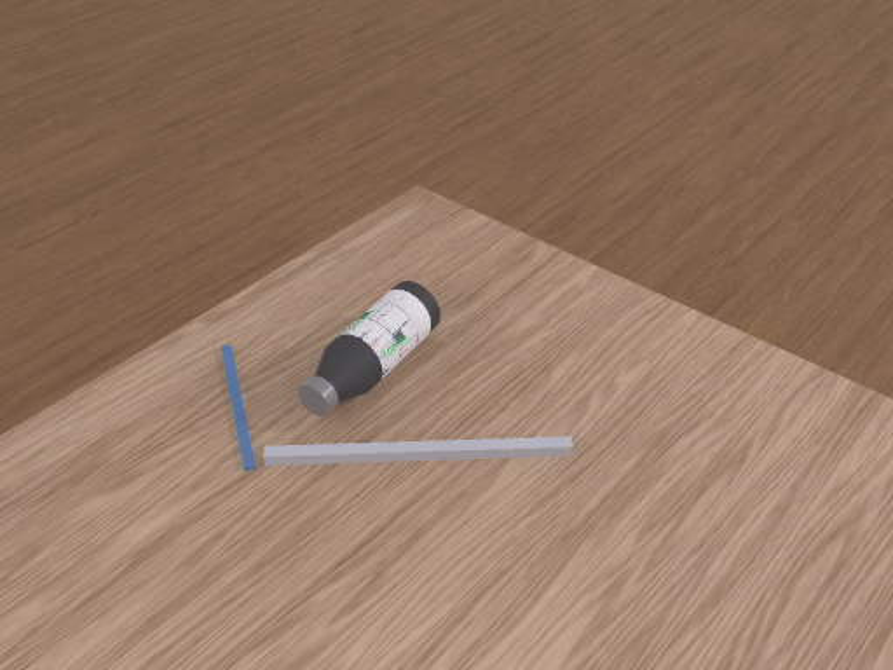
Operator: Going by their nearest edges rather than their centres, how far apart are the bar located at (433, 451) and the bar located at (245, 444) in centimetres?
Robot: 0.7 centimeters.
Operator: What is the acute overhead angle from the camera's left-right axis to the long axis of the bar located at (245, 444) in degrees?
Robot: 74°.
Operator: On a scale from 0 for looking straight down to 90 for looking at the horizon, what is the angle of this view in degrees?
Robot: 51°.
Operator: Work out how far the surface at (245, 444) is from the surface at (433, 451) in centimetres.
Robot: 14.7 centimeters.
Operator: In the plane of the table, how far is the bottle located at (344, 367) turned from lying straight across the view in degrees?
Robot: 57°.
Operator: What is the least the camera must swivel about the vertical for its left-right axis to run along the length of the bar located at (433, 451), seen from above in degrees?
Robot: 3°.
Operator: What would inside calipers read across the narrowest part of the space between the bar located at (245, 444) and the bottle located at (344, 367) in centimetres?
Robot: 4.6 centimeters.
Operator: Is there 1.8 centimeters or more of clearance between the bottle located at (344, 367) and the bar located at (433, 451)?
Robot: Yep.
